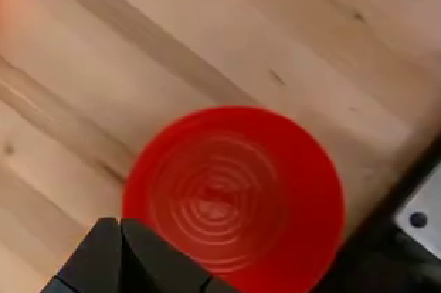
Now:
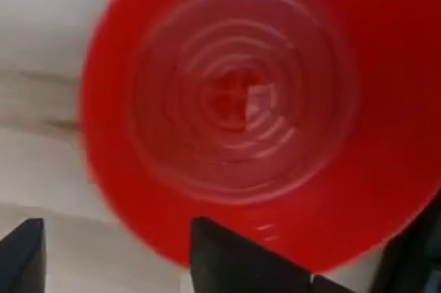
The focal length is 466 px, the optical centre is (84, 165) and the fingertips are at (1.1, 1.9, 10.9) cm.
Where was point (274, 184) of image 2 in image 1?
[216, 264]
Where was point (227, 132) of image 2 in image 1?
[201, 221]
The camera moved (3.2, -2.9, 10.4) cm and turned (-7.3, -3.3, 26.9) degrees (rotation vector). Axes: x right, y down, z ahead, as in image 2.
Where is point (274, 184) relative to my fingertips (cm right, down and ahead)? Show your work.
Same point in image 1: (216, 264)
Lens distortion: small
Without the rotation = (216, 264) rotated by (7.3, 3.3, -26.9) degrees = (260, 130)
Disparity in y = 130 − 184 = -54 px
Pixels from centre = 130 − 165 = -35 px
Depth = (focal length × move down − pixels from centre × move ahead) / disparity = (466 × (-2.9) − (-35) × 10.4) / (-54) = (-1351.4 − (-364)) / (-54) = -987.4 / (-54) = 18.3 cm
Right of the camera = (x − centre x) × depth / focal length = (274 − 84) × 18.3 / 466 = 7.5 cm
Down from the camera = (y − centre y) × depth / focal length = (184 − 165) × 18.3 / 466 = 0.7 cm
From the fingertips = (right, down, depth) − fingertips = (7.5, 0.7, 18.3) − (1.1, 1.9, 10.9) = (6.4, -1.2, 7.4) cm
Between the fingers? no
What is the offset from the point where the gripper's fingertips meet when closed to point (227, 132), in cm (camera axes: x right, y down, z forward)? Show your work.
Same point in image 1: (201, 221)
Lens distortion: small
Without the rotation = (201, 221) rotated by (7.3, 3.3, -26.9) degrees = (228, 98)
Disparity in y = 98 − 132 = -34 px
Pixels from centre = 98 − 165 = -67 px
Depth = (focal length × move down − pixels from centre × move ahead) / disparity = (466 × (-2.9) − (-67) × 10.4) / (-34) = (-1351.4 − (-696.8)) / (-34) = -654.6 / (-34) = 19.3 cm
Right of the camera = (x − centre x) × depth / focal length = (227 − 84) × 19.3 / 466 = 5.9 cm
Down from the camera = (y − centre y) × depth / focal length = (132 − 165) × 19.3 / 466 = -1.4 cm
From the fingertips = (right, down, depth) − fingertips = (5.9, -1.4, 19.3) − (1.1, 1.9, 10.9) = (4.8, -3.3, 8.4) cm
Between the fingers? no
